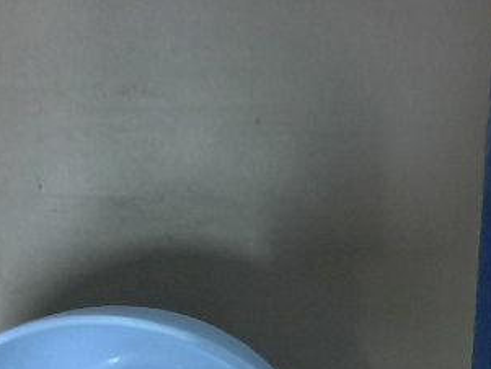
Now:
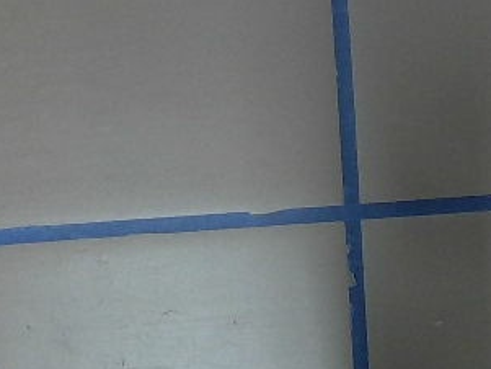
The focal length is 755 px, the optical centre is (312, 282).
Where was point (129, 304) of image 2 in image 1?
[51, 64]
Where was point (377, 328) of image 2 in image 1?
out of view
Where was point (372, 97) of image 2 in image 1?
out of view
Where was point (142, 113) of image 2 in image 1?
out of view
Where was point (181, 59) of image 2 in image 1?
out of view
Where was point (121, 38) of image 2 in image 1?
out of view
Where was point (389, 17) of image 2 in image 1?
out of view
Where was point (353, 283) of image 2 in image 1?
out of view
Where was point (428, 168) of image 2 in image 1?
out of view
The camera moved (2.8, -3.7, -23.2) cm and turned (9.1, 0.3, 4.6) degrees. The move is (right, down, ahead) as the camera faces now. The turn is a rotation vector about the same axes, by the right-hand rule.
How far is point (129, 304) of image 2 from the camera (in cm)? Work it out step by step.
In image 1: (51, 64)
Lens distortion: small
Corrected for the turn = (51, 64) rotated by (-9.1, -0.3, -4.6) degrees = (43, 210)
Disparity in y = 210 - 304 = -94 px
Pixels from centre = 210 - 282 = -72 px
Depth = (focal length * move down - pixels from centre * move ahead) / disparity = (755 * (-3.7) - (-72) * (-23.2)) / (-94) = (-2793.5 - 1670.4) / (-94) = -4463.9 / (-94) = 47.5 cm
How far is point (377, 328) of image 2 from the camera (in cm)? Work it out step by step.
In image 1: out of view, so can't triangulate
Depth by eye ~ 47.9 cm
